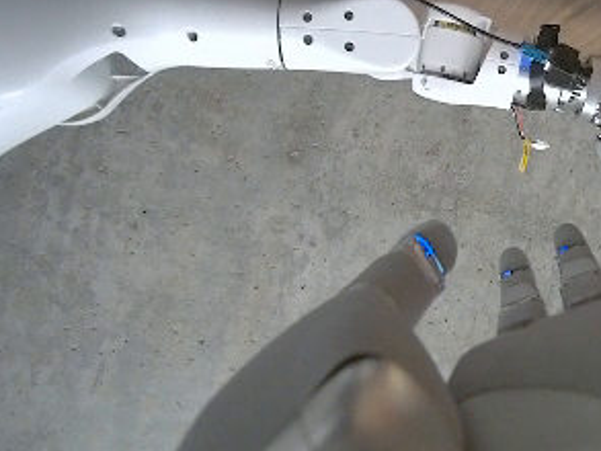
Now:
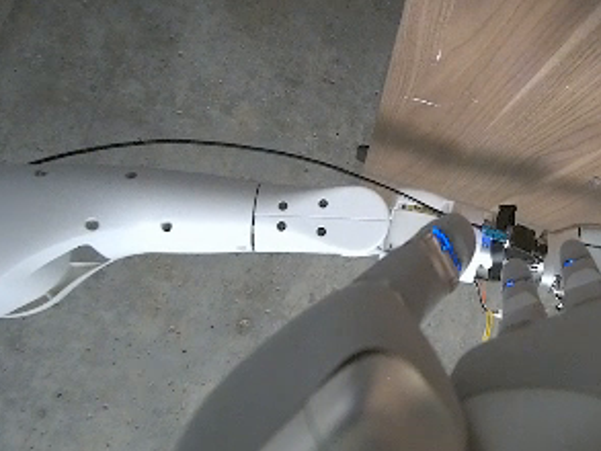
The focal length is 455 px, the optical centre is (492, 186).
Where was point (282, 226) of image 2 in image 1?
[308, 40]
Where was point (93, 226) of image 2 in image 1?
[120, 32]
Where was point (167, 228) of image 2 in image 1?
[193, 38]
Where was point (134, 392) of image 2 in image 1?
[207, 212]
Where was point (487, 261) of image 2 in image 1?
[525, 86]
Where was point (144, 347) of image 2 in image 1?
[209, 173]
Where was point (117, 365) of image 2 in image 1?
[189, 189]
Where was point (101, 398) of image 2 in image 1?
[180, 216]
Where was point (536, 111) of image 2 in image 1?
out of view
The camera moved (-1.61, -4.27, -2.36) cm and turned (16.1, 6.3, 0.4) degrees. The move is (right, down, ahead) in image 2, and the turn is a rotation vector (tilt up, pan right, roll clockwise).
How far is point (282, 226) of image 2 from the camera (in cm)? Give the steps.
In image 1: (308, 40)
Lens distortion: small, but non-square pixels can throw off triangulation
Estimated depth ≈ 47.0 cm
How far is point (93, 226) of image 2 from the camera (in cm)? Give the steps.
In image 1: (120, 32)
Lens distortion: small, but non-square pixels can throw off triangulation
Estimated depth ≈ 39.5 cm
